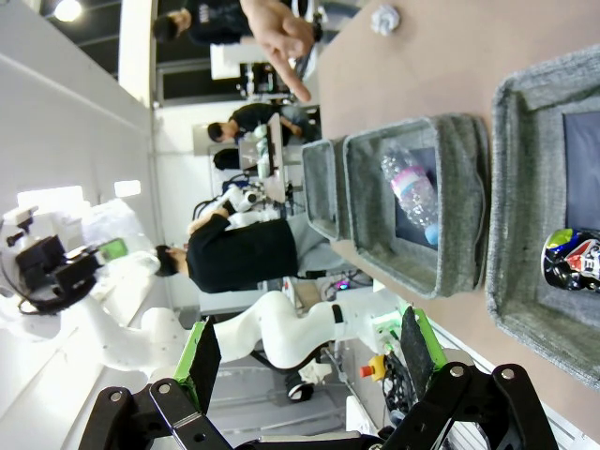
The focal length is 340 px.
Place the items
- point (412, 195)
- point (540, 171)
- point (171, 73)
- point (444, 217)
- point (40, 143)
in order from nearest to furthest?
point (540, 171) < point (444, 217) < point (412, 195) < point (40, 143) < point (171, 73)

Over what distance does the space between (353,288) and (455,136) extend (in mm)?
2414

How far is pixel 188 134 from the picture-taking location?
5.70 metres

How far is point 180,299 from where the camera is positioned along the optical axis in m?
5.36

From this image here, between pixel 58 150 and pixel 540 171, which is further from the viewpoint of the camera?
pixel 58 150

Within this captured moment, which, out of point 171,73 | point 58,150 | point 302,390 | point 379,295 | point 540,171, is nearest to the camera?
point 540,171

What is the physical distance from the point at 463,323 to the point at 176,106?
6176mm

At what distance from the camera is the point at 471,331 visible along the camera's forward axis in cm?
42.3

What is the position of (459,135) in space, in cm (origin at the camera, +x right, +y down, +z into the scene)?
(18.6, -11.2, 35.2)

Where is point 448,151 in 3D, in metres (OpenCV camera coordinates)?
(0.167, -0.090, 0.347)

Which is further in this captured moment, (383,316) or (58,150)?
(58,150)

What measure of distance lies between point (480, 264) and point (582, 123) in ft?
0.73

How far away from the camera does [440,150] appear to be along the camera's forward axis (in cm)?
34.3

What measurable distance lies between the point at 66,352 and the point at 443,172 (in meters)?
2.63

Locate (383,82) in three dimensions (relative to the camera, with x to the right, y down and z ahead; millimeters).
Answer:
(164, -283, 592)

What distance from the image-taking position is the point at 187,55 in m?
5.49

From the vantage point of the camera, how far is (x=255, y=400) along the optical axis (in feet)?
12.56

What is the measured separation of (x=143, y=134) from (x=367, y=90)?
5.52 m

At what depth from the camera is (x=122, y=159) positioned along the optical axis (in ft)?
13.41

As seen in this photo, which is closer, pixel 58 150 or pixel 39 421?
pixel 39 421

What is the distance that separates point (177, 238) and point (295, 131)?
382.4cm

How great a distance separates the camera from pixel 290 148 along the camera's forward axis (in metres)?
2.53

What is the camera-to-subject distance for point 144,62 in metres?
5.17
